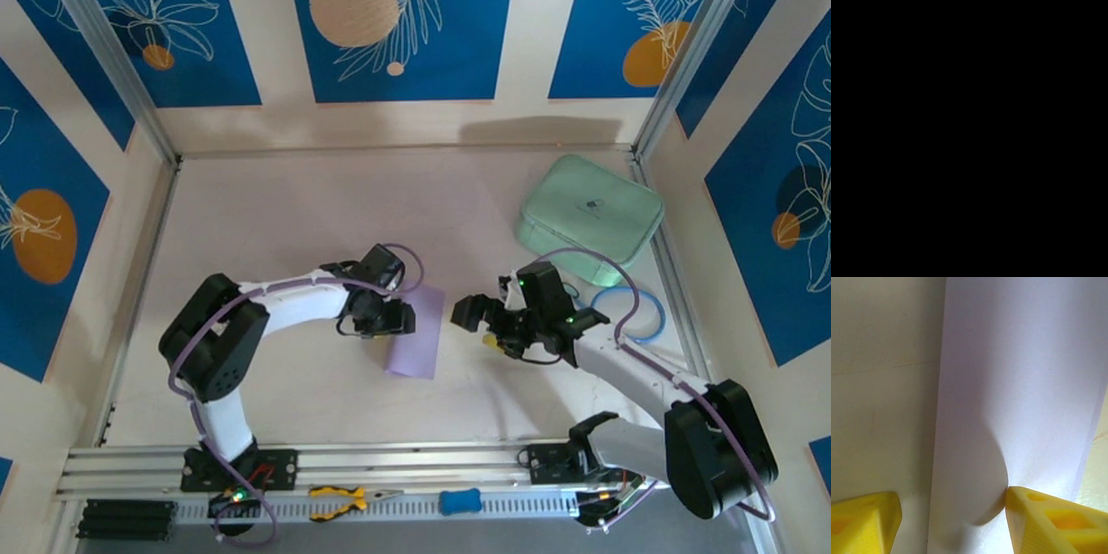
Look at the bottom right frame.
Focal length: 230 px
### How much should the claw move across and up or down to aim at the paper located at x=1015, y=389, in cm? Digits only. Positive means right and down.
[2.7, -3.9]

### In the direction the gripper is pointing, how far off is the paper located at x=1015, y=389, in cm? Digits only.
2.1

